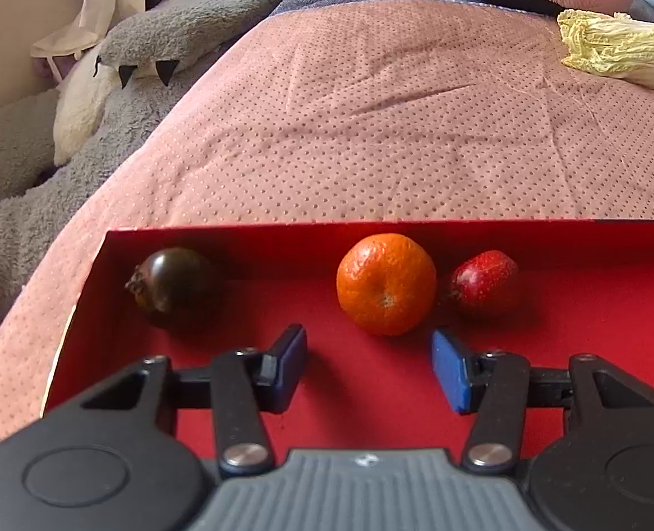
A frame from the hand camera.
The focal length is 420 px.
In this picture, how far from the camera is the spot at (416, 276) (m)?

approximately 0.159 m

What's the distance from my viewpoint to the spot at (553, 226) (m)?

approximately 0.178 m

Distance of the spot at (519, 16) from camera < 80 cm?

yes

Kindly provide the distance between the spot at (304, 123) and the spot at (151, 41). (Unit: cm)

approximately 51.8 cm

